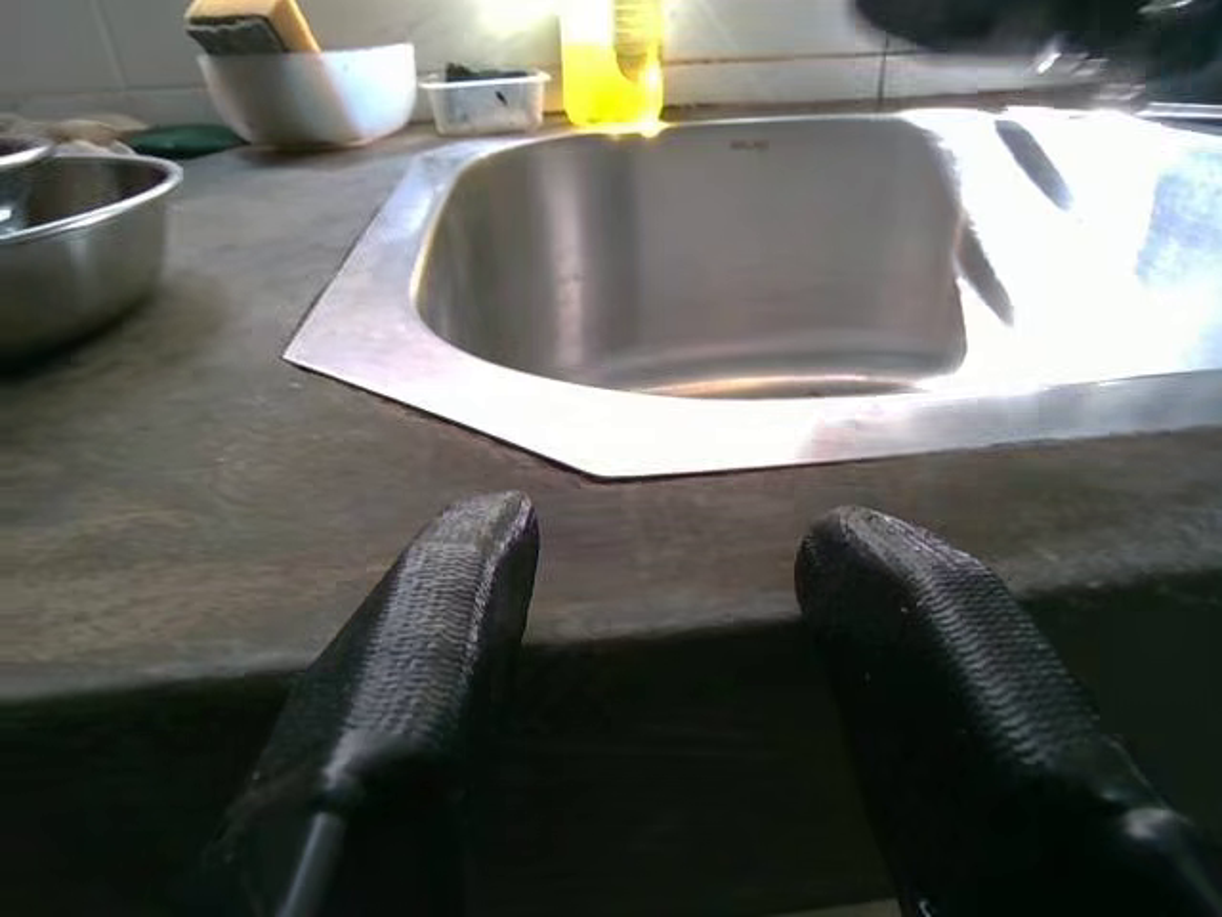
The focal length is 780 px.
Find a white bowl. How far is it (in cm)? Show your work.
Pixel: (333, 96)
Endpoints: (215, 104), (415, 92)
Apparent size = sqrt((415 - 215)^2 + (104 - 92)^2) = 200 px
Real size ≈ 12.0 cm
Distance = focal length * real size / apparent size = 780 * 12.0 / 200 = 46.8 cm
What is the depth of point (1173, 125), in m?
0.470
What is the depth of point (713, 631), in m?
0.100
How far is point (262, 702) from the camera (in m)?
0.097
